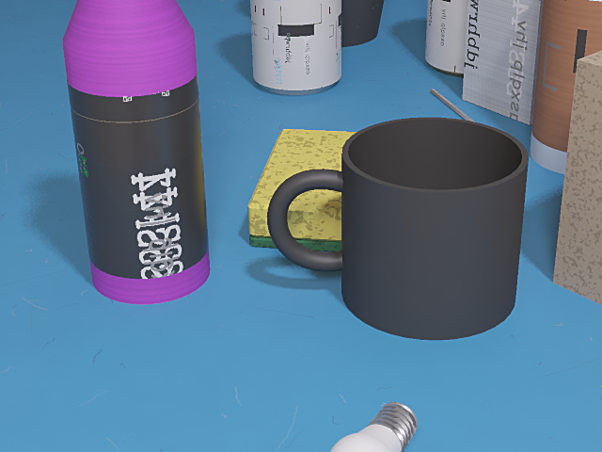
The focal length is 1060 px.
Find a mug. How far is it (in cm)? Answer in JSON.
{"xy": [420, 234], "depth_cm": 47.7}
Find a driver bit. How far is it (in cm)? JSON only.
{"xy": [451, 105], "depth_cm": 76.1}
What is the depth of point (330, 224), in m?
0.571
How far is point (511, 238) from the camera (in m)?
0.495
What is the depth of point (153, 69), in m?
0.481
